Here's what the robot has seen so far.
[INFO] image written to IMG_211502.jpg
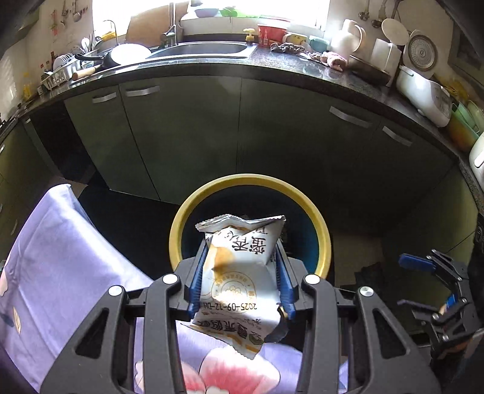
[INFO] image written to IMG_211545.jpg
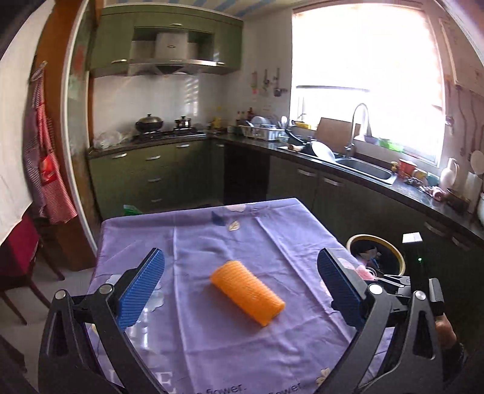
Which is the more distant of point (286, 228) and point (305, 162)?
point (305, 162)
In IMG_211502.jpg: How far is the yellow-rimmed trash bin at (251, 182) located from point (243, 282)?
~0.241 m
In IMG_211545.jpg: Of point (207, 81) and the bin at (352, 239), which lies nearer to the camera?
the bin at (352, 239)
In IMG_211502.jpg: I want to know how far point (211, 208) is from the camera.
~0.309 m
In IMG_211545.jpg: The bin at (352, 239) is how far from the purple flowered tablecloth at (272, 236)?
~0.293 m
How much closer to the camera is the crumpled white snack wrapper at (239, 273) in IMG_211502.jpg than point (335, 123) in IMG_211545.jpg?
1.218 m
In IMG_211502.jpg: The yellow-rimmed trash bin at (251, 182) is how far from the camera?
~0.313 m
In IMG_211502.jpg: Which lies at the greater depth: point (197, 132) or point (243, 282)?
point (197, 132)
